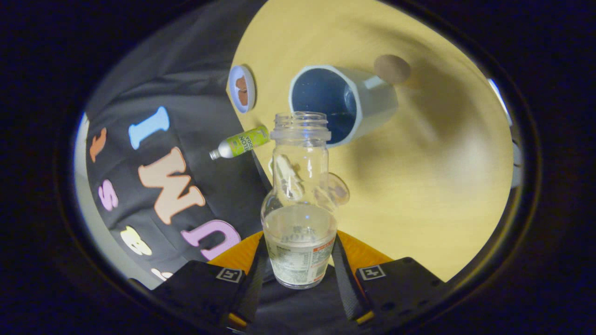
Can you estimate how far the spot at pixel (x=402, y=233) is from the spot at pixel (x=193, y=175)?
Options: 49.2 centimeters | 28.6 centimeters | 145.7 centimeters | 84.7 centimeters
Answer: 84.7 centimeters
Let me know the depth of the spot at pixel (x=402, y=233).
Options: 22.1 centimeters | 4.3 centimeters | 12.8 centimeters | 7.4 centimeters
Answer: 22.1 centimeters
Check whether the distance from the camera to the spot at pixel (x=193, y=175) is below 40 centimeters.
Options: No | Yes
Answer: No
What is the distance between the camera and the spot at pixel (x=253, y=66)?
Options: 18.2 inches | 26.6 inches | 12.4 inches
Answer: 12.4 inches
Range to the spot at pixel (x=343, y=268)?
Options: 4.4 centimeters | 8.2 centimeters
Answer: 8.2 centimeters
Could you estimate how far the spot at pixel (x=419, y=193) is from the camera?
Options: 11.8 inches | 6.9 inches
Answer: 6.9 inches
